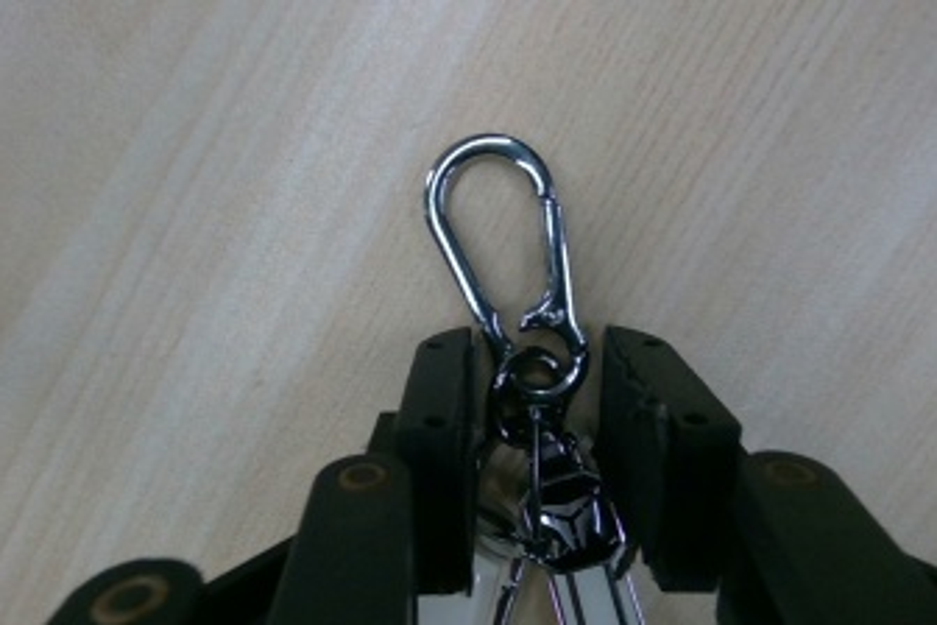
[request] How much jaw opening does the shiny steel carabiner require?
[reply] That'd be about 0.7 in.
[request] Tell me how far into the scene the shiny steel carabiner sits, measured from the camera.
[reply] Close to 3.9 in.
